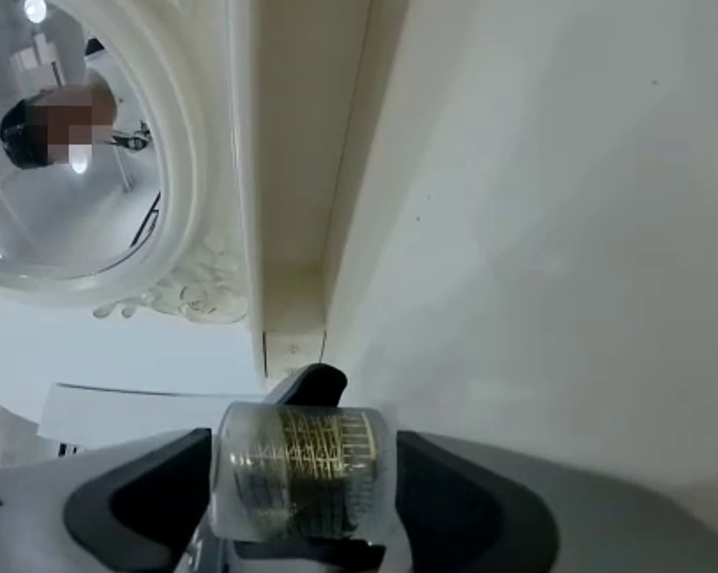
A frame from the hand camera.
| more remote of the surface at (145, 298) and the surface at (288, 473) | The surface at (145, 298) |
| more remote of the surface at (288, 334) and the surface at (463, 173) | The surface at (288, 334) |
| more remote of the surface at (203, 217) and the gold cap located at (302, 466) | The surface at (203, 217) |
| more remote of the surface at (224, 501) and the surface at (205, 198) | The surface at (205, 198) |
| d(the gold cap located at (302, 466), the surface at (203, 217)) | 0.286 m |
